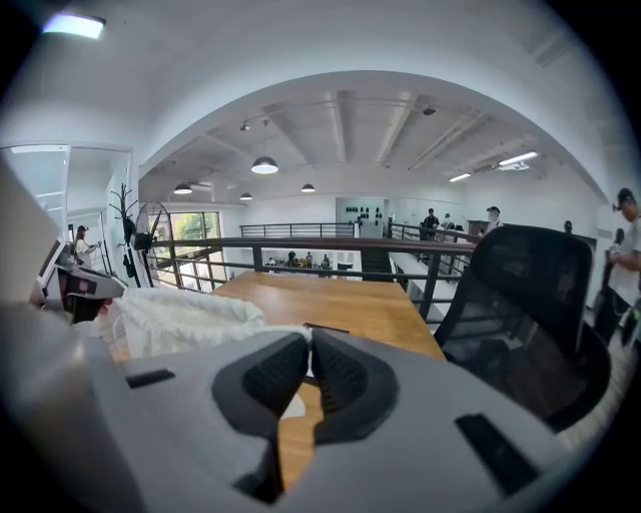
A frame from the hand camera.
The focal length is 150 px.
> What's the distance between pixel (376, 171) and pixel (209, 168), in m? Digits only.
6.212
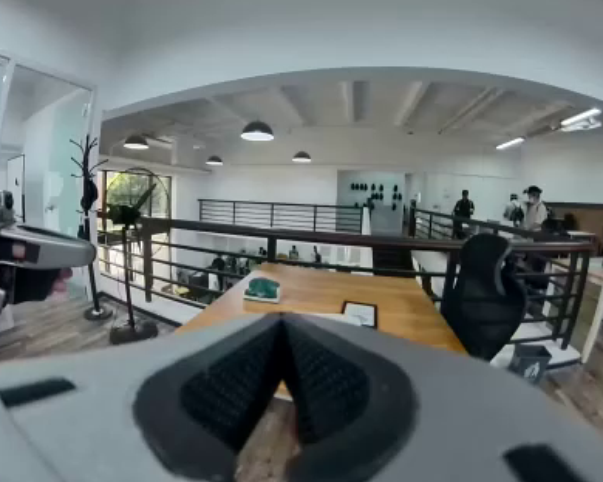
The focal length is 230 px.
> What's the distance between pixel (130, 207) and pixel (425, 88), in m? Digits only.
5.138
